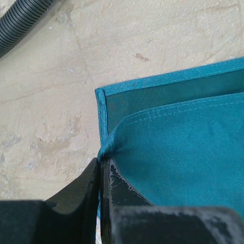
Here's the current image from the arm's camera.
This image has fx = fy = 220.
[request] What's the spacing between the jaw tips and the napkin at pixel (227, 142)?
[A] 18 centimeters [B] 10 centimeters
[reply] B
